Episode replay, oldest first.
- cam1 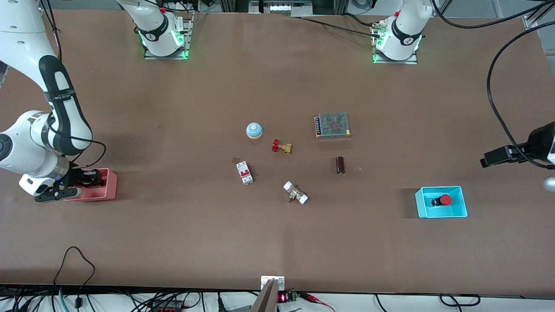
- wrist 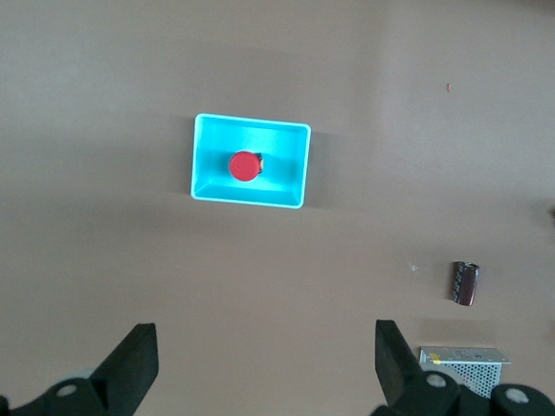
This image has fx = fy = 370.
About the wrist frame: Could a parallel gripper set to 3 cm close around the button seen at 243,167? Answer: No
